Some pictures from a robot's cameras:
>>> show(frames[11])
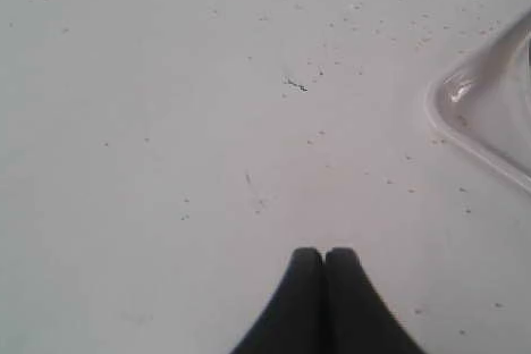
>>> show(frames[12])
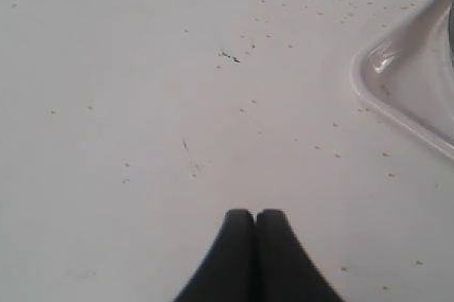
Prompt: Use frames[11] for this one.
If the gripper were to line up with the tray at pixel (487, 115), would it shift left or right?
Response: right

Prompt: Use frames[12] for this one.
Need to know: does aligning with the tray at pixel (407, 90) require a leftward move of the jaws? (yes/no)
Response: no

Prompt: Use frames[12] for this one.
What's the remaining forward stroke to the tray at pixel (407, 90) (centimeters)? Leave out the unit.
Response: 17.8

